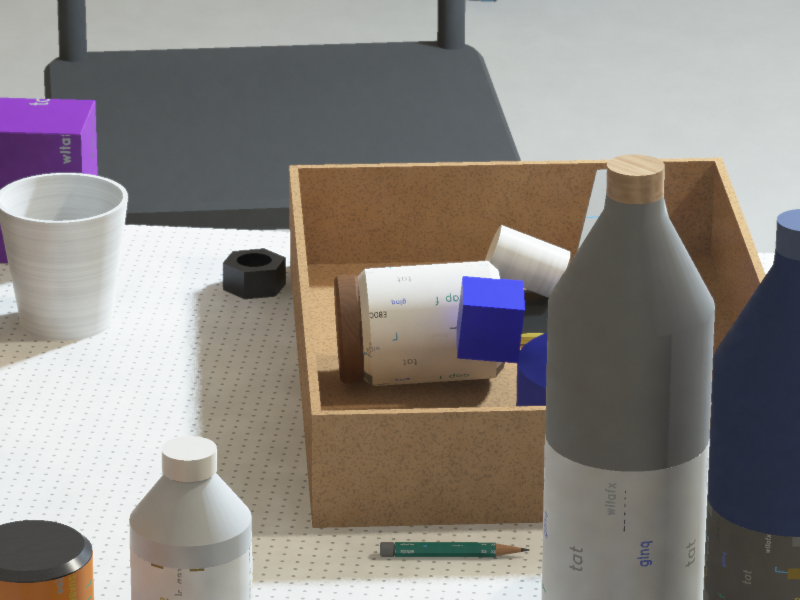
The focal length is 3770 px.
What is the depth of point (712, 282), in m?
2.593
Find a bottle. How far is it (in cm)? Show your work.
Position in the image: (190, 531)
Opposite edges: (129, 518), (251, 518)
Size in pixels = 251 − 129 = 122 px
Physical size ≈ 6.6 cm
Distance from the camera = focal length × physical size / size in pixels = 3770 × 6.6 / 122 = 204.0 cm
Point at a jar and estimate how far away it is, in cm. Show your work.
Position in the image: (405, 325)
Opposite edges: (415, 266), (422, 382)
Size in pixels = √((422 − 415)² + (382 − 266)²) = 116 px
Physical size ≈ 7.4 cm
Distance from the camera = focal length × physical size / size in pixels = 3770 × 7.4 / 116 = 240.5 cm
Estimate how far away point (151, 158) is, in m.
3.512
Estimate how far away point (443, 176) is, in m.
2.598
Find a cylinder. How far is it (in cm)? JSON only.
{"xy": [527, 260], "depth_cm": 252.3}
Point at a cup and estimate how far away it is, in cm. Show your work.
Position in the image: (63, 251)
Opposite edges: (63, 340), (64, 173)
Size in pixels = √((64 − 63)² + (340 − 173)²) = 167 px
Physical size ≈ 11.6 cm
Distance from the camera = focal length × physical size / size in pixels = 3770 × 11.6 / 167 = 261.9 cm
